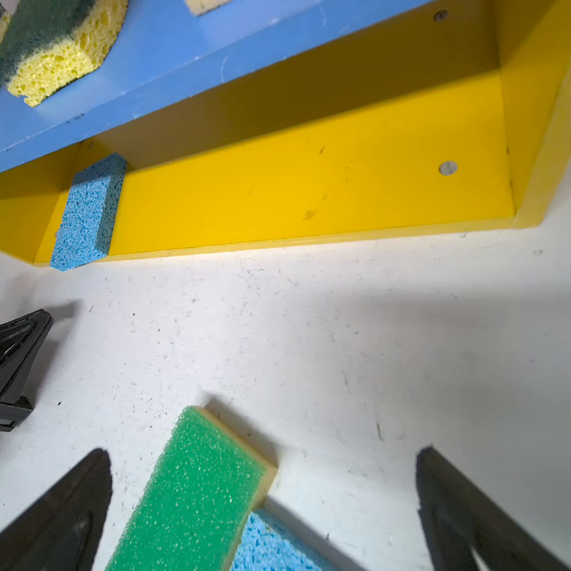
**Of the bright green foam sponge at x=212, y=477 or the light blue foam sponge at x=89, y=217, which one would someone be wrong to call the one on the right in this photo?**
the light blue foam sponge

**A robot must reject the incorrect claim about distance to the camera. Which does it reject: the light blue foam sponge at x=89, y=217 is nearer or the bright green foam sponge at x=212, y=477 is nearer?**
the light blue foam sponge is nearer

**If the lens is focused on the bright green foam sponge at x=212, y=477, should I tell the photographer to turn the focus farther or nearer to sharpen the light blue foam sponge at x=89, y=217?**
farther

**Suppose the light blue foam sponge at x=89, y=217 and the bright green foam sponge at x=212, y=477 trade spots. Would the light blue foam sponge at x=89, y=217 then be the one farther left in the image?**
no

